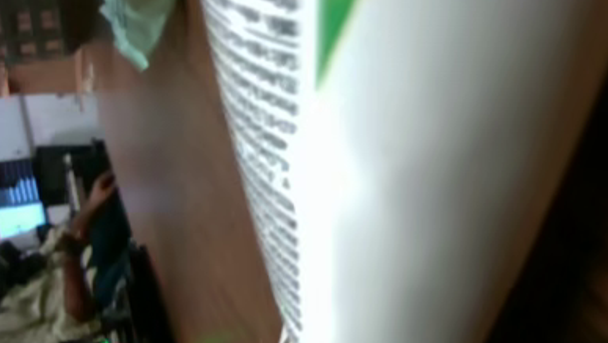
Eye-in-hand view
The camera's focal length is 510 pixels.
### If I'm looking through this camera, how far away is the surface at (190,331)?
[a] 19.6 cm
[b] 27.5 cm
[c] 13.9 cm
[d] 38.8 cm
[d] 38.8 cm

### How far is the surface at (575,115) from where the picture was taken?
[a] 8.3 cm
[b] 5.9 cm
[b] 5.9 cm

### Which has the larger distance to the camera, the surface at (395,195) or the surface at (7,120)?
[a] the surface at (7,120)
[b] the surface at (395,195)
[a] the surface at (7,120)

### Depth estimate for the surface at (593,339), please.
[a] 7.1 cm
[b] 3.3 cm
[a] 7.1 cm

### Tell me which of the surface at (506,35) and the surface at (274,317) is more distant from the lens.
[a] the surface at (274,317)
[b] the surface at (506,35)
[a] the surface at (274,317)

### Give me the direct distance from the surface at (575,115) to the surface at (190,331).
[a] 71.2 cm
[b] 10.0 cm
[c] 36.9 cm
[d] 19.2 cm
[c] 36.9 cm

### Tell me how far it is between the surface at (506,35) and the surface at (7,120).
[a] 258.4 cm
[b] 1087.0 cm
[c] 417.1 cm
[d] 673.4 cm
[c] 417.1 cm

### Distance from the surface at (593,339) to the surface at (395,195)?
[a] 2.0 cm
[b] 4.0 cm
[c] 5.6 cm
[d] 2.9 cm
[b] 4.0 cm

